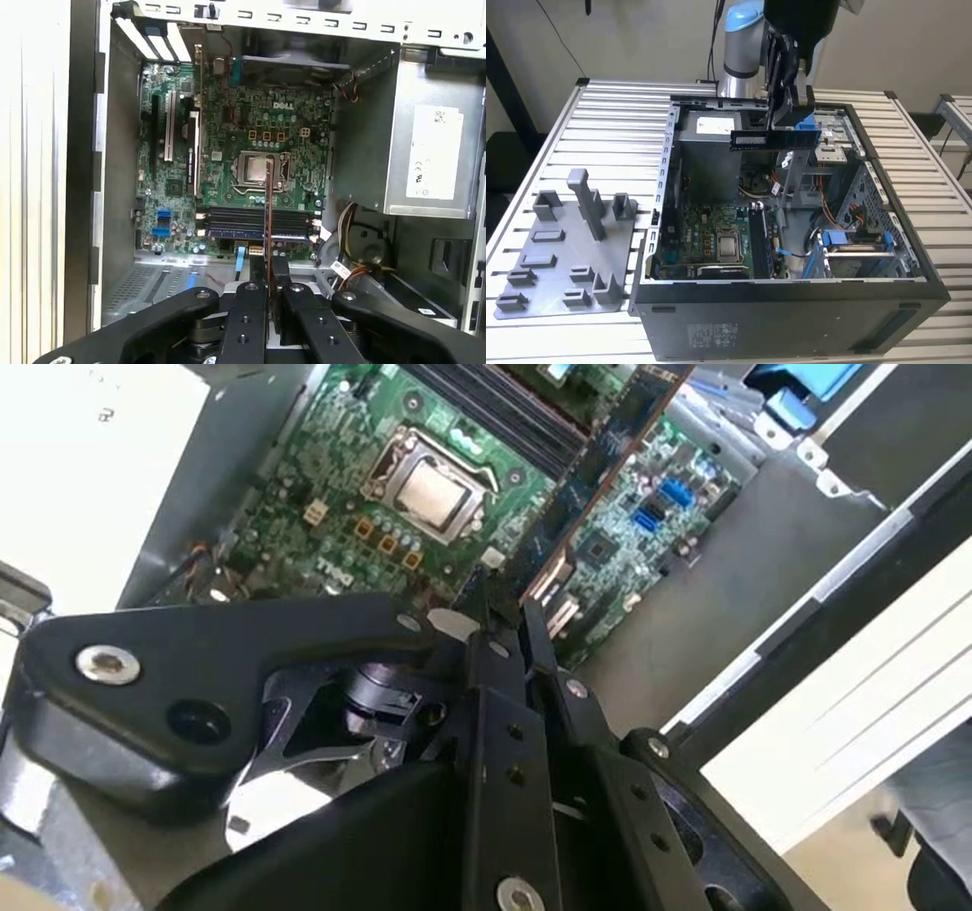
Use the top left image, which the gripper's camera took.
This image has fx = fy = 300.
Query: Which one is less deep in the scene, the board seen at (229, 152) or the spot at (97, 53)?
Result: spot at (97, 53)
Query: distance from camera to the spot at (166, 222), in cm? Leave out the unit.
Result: 39.1
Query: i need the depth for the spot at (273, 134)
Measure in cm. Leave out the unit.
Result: 39.2
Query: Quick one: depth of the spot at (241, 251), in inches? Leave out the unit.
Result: 15.1
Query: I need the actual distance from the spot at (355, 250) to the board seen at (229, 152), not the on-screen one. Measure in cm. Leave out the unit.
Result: 22.3
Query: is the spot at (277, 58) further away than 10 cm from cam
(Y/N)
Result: Y
